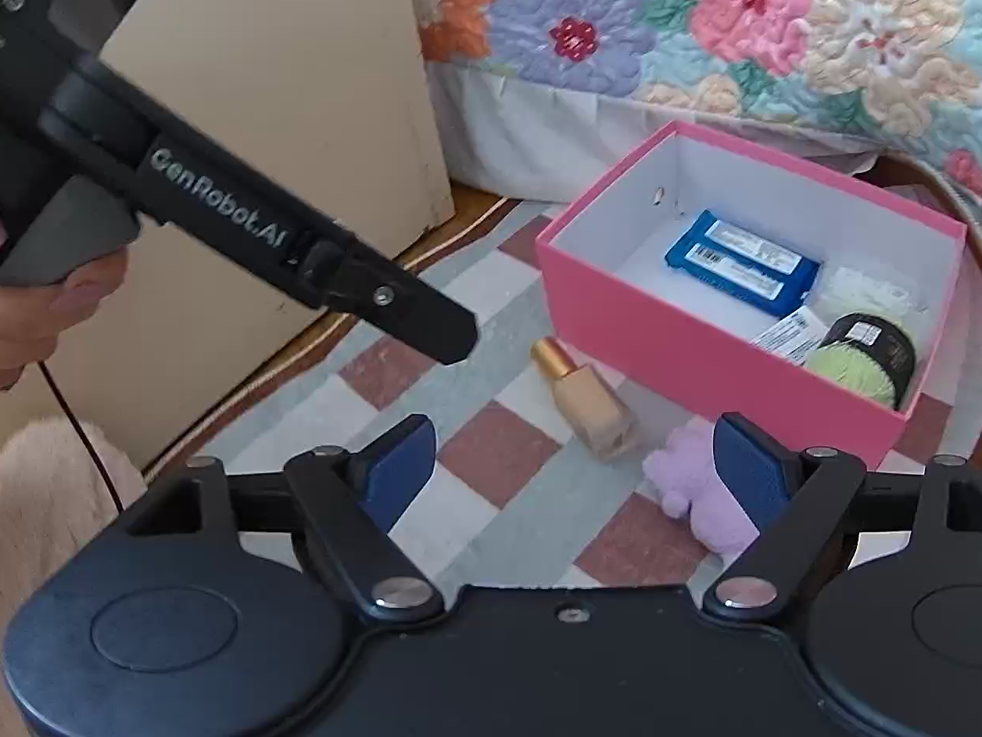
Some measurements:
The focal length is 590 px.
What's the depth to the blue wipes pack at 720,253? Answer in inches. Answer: 20.4 in
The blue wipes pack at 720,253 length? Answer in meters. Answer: 0.126 m
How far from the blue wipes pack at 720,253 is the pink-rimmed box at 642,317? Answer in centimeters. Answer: 16.0 cm
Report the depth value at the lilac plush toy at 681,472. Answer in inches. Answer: 14.3 in
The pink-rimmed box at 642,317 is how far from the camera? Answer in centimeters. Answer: 39.2 cm
